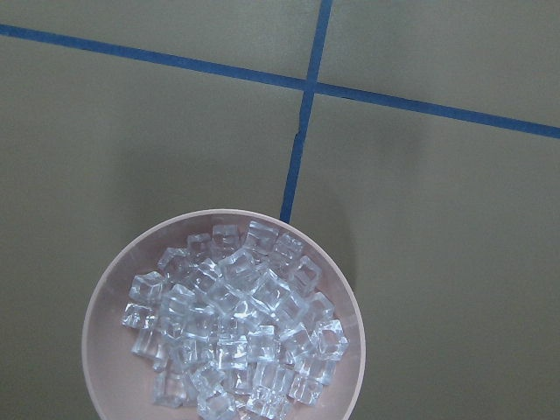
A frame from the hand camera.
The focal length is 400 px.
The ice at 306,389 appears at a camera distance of 0.332 meters.
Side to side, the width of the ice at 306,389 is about 0.023 meters.
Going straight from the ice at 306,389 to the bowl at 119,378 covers 0.150 meters.
